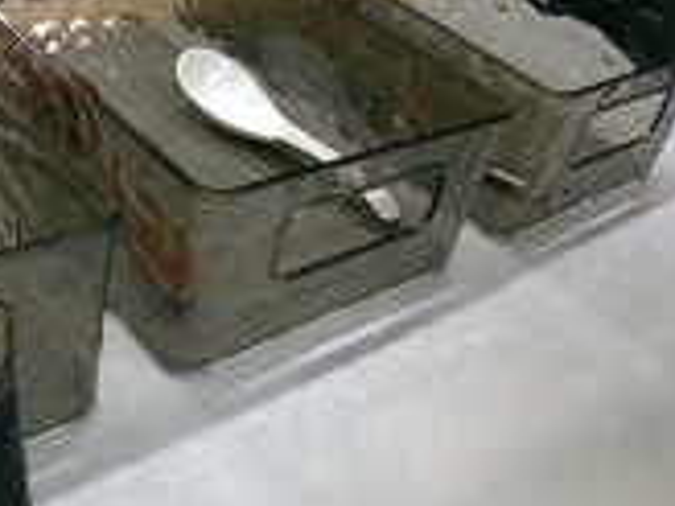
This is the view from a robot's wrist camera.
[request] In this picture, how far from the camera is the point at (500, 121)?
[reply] 34.8 centimetres
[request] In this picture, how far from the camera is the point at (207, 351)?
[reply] 30.7 centimetres
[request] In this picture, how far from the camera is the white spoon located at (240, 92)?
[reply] 44.5 centimetres
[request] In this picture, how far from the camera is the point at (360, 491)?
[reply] 28.4 centimetres
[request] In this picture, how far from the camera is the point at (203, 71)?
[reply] 44.2 centimetres
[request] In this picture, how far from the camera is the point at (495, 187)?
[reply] 41.6 centimetres
